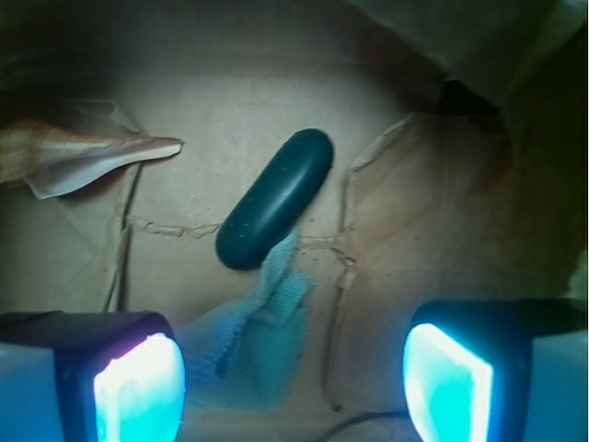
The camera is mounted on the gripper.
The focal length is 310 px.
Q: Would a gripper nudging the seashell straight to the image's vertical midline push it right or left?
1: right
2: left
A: 1
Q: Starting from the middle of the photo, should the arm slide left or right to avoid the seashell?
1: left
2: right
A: 2
